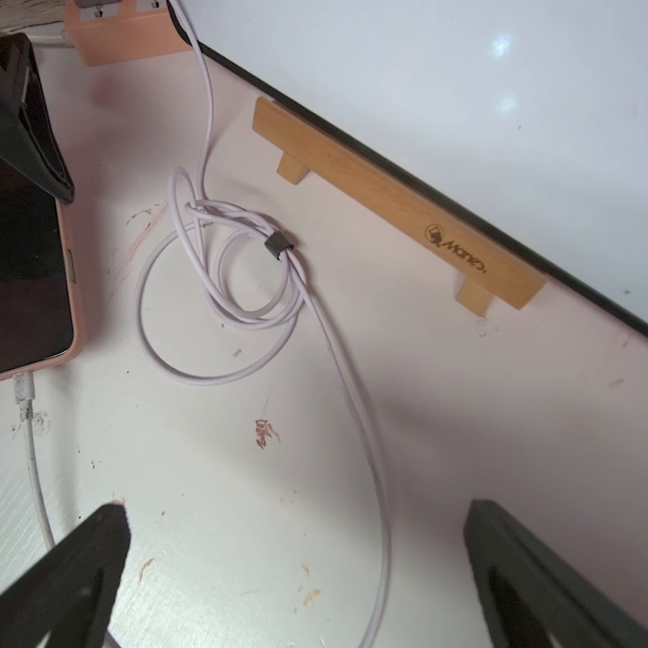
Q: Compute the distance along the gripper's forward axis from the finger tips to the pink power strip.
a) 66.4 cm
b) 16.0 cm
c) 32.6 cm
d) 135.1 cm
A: c)
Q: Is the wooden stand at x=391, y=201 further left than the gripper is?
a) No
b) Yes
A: a)
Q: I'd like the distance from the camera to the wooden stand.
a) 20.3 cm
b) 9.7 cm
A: a)
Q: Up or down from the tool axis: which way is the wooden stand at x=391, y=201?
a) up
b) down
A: a)
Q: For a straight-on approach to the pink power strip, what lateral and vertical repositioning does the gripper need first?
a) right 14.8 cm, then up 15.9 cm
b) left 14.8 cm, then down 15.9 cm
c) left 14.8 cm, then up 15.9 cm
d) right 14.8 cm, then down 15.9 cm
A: c)
